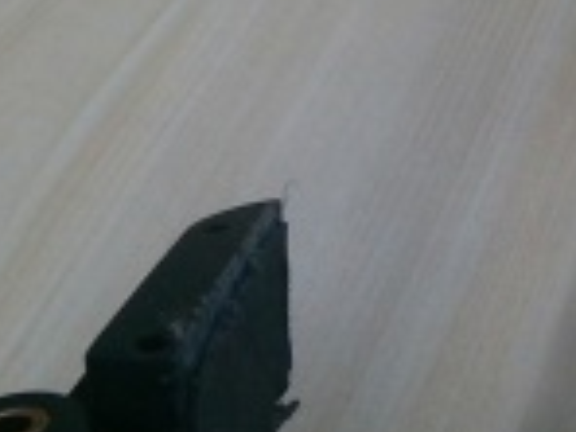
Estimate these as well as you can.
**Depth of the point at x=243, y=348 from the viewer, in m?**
around 0.088 m

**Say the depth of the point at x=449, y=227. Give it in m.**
around 0.167 m

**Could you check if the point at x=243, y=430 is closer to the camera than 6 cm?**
no

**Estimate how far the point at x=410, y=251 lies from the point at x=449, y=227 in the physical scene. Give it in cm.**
around 0.9 cm

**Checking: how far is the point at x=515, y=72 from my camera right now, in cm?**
around 18.7 cm

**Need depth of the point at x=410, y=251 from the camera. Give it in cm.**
around 16.6 cm

